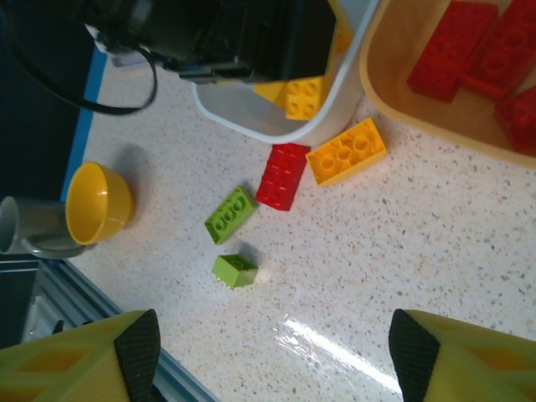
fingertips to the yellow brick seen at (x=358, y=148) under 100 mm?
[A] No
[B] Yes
A

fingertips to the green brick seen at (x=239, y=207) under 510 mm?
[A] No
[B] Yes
B

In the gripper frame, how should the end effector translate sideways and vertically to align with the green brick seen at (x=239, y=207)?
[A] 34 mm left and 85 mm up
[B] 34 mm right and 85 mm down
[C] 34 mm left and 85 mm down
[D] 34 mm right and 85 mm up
C

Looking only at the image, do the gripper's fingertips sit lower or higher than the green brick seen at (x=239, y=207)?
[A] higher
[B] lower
B

